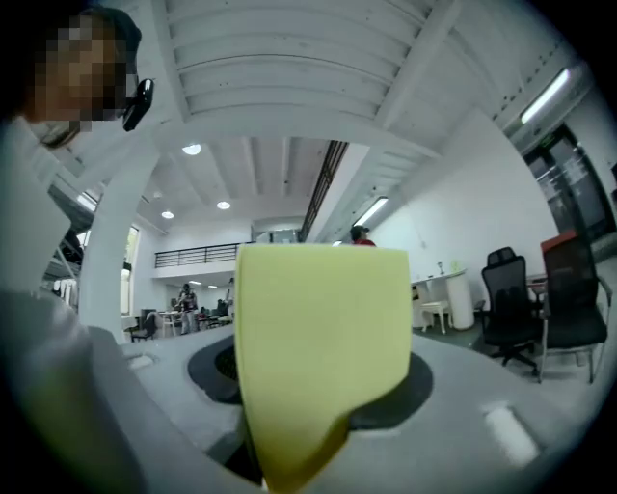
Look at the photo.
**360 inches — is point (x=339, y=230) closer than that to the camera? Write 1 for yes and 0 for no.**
1

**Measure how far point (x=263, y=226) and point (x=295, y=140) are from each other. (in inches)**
192.5 inches

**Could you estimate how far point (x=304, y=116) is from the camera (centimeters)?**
111.8 centimeters

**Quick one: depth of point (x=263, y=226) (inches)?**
322.2 inches

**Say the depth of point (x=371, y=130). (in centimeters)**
122.6 centimeters

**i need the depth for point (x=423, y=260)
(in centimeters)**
223.6 centimeters

